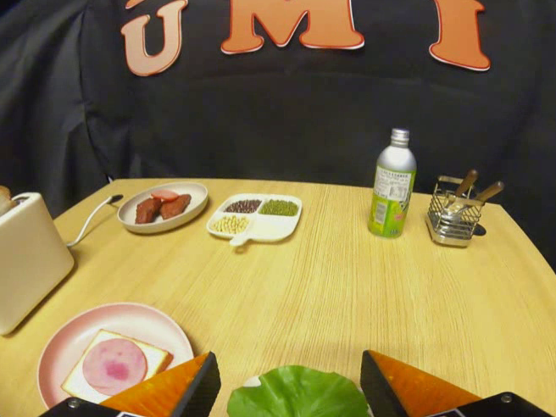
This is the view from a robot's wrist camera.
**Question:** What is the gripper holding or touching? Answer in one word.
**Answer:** Lettuce

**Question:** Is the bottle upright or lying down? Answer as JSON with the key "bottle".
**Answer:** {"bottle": "upright"}

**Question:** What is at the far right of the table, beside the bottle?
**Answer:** A wire basket holding utensils

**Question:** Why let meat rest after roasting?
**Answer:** Resting helps the meat keep more of its juices when it is cut.

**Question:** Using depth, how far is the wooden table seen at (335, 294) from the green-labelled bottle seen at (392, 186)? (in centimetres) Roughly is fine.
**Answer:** 19

